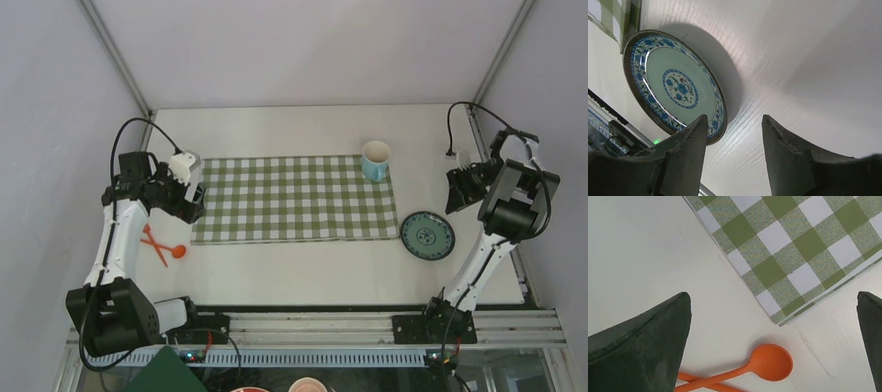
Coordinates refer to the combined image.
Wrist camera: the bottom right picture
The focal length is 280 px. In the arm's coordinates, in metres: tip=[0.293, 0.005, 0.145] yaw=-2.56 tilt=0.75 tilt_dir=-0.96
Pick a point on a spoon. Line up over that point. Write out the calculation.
Spoon: at (761, 364)
Spot straight below the gripper: (779, 266)
Gap right in the picture ~ -0.020 m
Gap up in the picture ~ -0.101 m
Picture right, in the arm's axes = (cos(yaw), sin(yaw)) = (cos(-2.56), sin(-2.56)) = (-0.836, -0.549)
Picture up, in the arm's axes = (-sin(yaw), cos(yaw)) = (0.549, -0.836)
Move = gap right * picture right + gap up * picture up = -0.020 * (-0.836, -0.549) + (-0.101) * (0.549, -0.836) = (-0.039, 0.095) m
Target = tip + move = (0.293, 0.005) + (-0.039, 0.095) = (0.254, 0.100) m
Distance to move = sqrt((-0.039)**2 + 0.095**2) = 0.103 m
Lined up before the move (within 0.02 m)? 0.103 >= 0.02, so no
